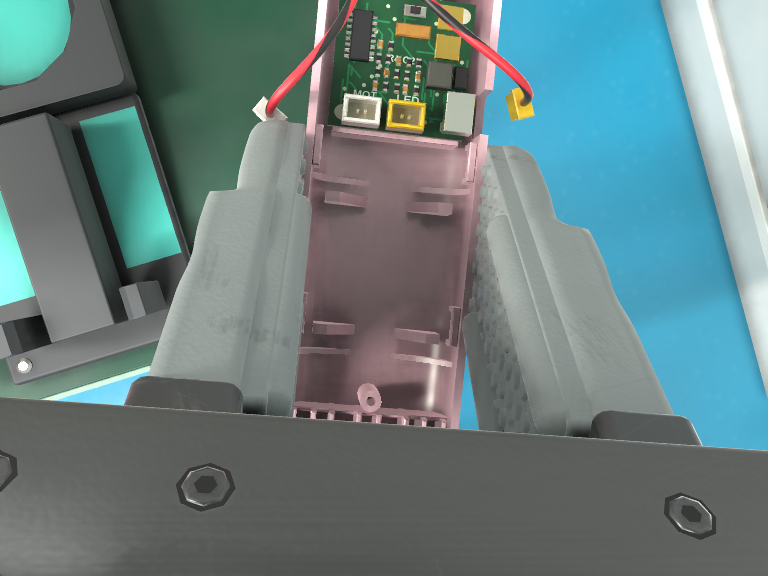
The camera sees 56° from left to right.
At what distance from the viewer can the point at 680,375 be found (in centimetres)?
111.0

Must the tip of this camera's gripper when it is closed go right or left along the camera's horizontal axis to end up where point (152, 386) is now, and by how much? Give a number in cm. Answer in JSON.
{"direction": "left", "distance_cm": 2.6}

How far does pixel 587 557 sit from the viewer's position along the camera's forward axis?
2.37 inches

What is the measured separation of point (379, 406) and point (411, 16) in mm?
79

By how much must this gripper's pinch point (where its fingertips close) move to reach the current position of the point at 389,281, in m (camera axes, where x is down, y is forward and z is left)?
(0.019, 0.002, 0.000)

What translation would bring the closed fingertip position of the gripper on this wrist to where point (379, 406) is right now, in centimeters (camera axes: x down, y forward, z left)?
(4.4, -0.7, 0.2)

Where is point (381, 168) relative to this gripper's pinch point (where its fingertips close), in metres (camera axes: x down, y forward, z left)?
(-0.005, 0.001, 0.001)

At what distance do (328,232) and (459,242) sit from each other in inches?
1.09

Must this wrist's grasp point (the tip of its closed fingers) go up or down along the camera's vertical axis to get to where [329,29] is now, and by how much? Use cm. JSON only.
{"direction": "up", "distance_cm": 2.8}

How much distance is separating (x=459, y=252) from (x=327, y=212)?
2.9cm

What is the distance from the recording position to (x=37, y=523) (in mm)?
56

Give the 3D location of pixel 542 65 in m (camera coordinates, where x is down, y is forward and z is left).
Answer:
(-0.332, 1.071, -0.236)

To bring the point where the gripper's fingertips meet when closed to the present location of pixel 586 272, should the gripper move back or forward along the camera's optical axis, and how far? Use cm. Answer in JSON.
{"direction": "back", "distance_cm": 4.0}

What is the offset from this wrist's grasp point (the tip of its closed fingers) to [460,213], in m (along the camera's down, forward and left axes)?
(0.004, -0.001, -0.015)

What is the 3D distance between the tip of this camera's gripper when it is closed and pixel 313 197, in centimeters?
1.6

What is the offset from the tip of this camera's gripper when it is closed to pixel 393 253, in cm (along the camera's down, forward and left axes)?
(1.3, 0.2, -0.1)

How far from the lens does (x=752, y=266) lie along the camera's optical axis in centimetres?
106.1

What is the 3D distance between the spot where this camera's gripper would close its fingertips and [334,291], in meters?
0.02

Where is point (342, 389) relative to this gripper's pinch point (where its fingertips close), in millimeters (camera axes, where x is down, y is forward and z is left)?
(42, 1, 10)

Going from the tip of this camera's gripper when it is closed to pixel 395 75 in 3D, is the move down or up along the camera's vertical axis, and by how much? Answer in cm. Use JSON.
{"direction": "up", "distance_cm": 2.3}
